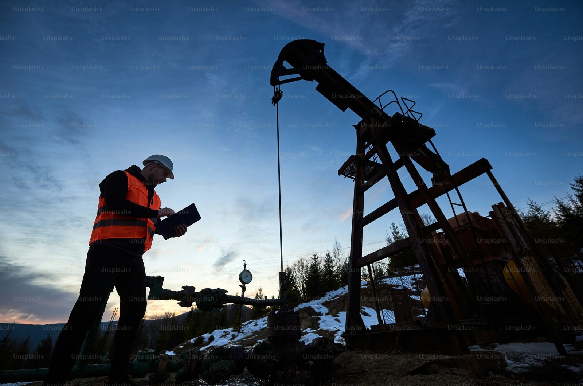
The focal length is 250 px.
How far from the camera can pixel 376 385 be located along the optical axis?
10.0 ft

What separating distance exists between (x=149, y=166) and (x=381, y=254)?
461 cm

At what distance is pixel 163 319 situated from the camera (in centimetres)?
7181

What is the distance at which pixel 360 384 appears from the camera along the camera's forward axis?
3.22 meters

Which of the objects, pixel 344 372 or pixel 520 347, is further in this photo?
pixel 520 347

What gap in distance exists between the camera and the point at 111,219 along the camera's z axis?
104 inches

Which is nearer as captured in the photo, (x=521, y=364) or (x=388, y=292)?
(x=521, y=364)

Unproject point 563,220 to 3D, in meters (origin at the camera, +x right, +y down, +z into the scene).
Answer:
(25.49, 2.59, 23.52)

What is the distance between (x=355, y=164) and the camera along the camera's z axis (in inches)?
267

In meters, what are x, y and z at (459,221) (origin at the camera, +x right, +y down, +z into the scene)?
(5.11, 0.85, 7.65)

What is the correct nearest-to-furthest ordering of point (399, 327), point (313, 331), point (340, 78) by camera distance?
point (399, 327), point (340, 78), point (313, 331)

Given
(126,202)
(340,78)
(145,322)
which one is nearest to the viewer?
(126,202)

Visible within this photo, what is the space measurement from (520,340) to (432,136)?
16.2 ft

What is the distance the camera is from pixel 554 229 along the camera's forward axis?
2261cm

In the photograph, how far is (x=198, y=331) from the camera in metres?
41.5

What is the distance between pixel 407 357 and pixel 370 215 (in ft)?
9.38

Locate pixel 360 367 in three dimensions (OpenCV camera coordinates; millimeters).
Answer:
(1130, 2846, 4090)

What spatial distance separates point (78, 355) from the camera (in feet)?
9.09

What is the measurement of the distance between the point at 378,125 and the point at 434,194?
2.12 metres

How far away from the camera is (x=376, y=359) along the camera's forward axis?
441 centimetres

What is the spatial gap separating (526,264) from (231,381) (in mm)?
6364

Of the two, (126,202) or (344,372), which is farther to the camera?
(344,372)

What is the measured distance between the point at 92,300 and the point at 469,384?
4009 millimetres
